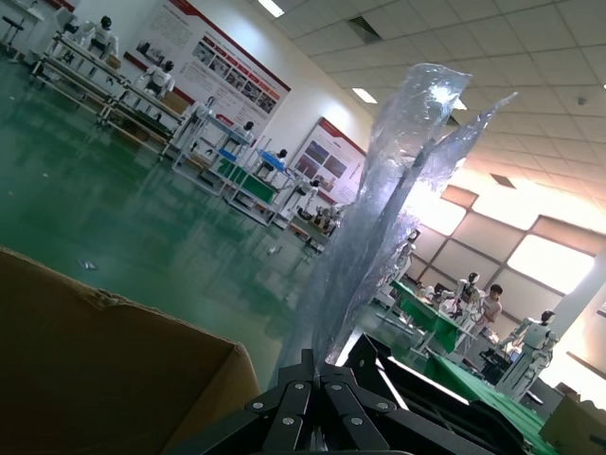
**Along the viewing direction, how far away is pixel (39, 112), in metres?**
4.10

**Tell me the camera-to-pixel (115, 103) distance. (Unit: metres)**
5.81

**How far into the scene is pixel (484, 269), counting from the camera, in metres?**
7.38

